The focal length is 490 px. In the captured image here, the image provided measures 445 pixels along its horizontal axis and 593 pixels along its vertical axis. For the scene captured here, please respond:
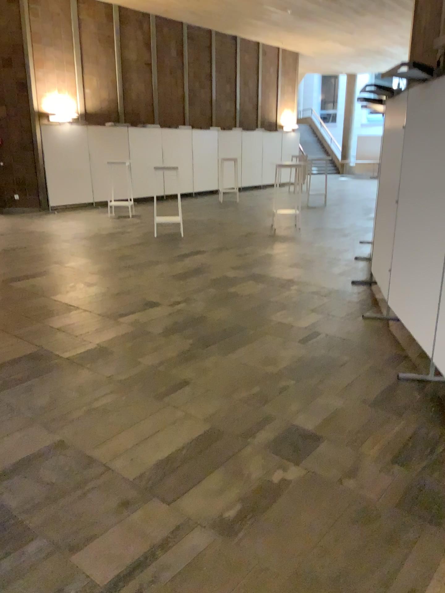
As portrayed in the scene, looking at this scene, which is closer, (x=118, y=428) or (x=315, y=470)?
(x=315, y=470)

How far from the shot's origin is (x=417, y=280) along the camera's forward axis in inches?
145

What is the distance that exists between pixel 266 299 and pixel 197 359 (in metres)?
1.54

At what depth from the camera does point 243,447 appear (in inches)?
101

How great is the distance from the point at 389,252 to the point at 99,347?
2.51m

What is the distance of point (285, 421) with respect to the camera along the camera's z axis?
2.82 metres

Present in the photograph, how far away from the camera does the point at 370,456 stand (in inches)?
98.0

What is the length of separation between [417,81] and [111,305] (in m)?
3.20

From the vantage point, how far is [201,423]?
279 centimetres

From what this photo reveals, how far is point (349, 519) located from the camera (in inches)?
81.8

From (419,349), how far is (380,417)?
925mm

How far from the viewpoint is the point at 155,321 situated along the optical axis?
4328 millimetres

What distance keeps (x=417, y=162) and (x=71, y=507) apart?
3.24 meters

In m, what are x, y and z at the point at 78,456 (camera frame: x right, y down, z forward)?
(-0.72, 0.84, 2.48)

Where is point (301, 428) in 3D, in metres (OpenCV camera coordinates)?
(0.44, 0.77, 2.75)

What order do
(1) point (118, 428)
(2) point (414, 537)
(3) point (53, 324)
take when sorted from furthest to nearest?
(3) point (53, 324) > (1) point (118, 428) > (2) point (414, 537)

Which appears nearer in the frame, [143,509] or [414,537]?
[414,537]

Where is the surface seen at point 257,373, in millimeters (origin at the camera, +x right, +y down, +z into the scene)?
(246, 571, 3389)

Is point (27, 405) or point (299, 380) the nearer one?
point (27, 405)

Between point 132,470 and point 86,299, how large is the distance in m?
2.79

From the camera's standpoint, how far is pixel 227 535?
1983 millimetres

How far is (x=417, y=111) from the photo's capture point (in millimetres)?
3639

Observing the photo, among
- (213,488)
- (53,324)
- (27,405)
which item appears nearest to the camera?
(213,488)
